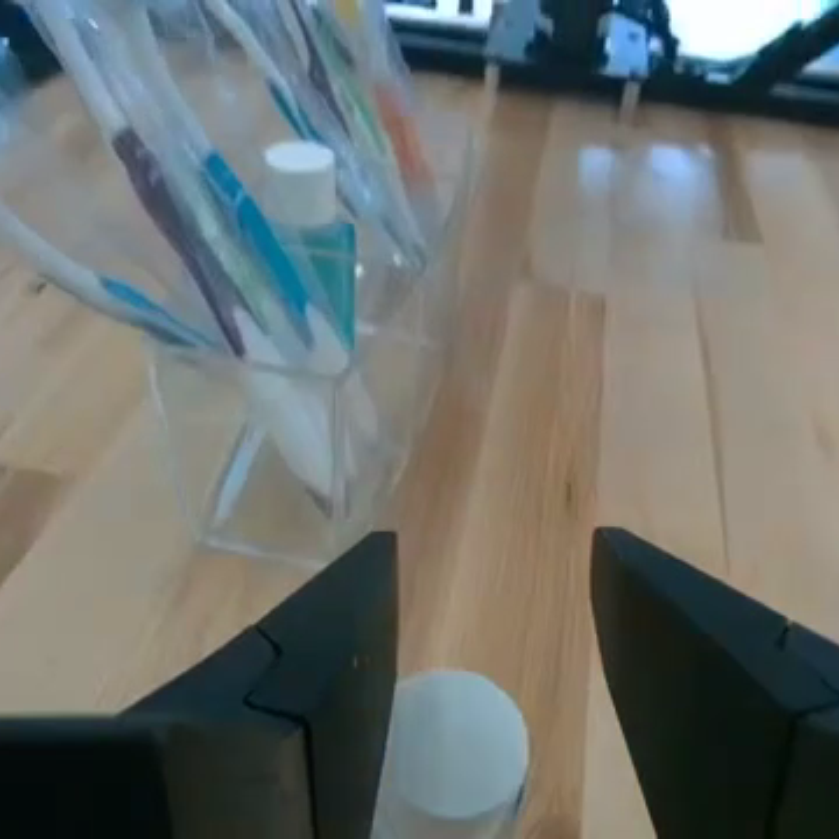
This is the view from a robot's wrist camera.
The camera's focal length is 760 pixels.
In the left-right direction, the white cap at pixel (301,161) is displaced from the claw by 5 cm to the left.
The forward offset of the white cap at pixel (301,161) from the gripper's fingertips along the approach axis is 15 cm.
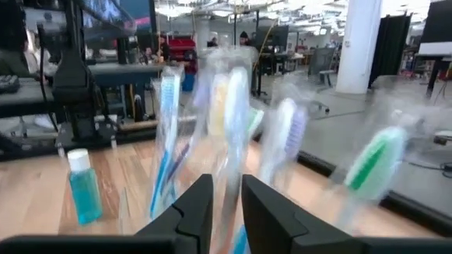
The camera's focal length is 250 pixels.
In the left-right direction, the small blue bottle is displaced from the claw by 15 cm to the left.
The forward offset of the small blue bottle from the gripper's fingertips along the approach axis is 17 cm.
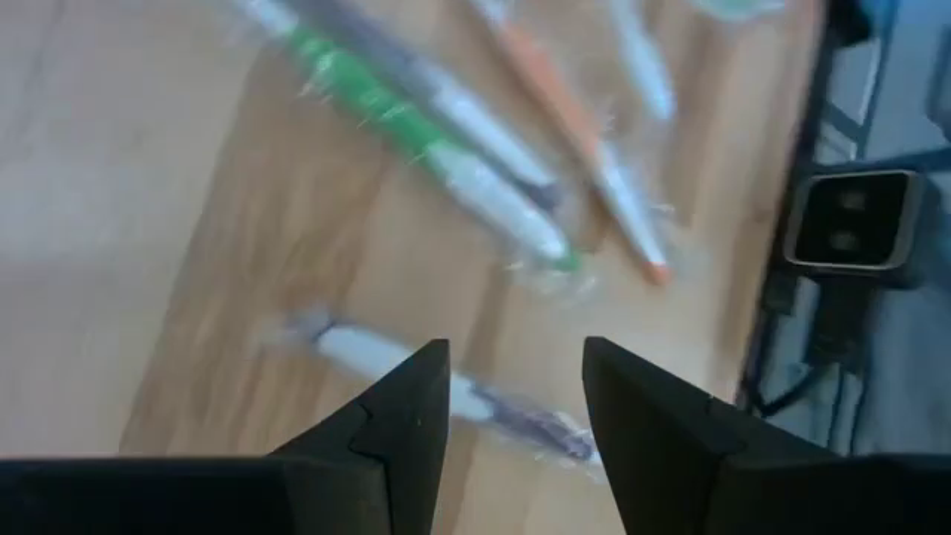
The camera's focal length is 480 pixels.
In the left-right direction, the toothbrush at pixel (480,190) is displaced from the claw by 1 cm to the left.
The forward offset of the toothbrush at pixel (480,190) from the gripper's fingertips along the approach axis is 6 cm.
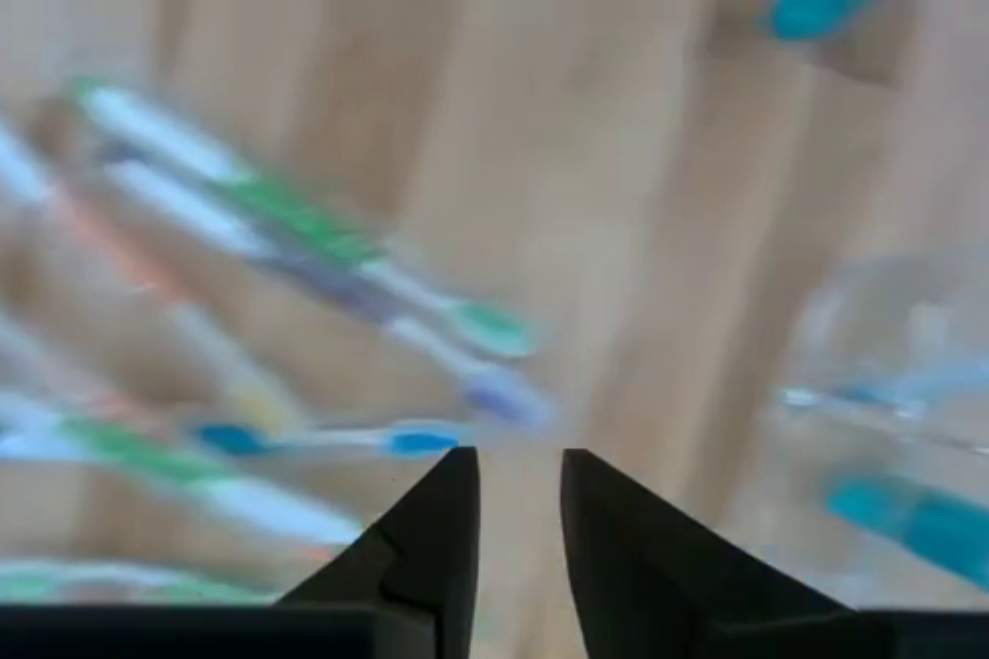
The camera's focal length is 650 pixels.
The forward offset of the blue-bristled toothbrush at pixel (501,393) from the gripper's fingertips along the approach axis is 14 cm.
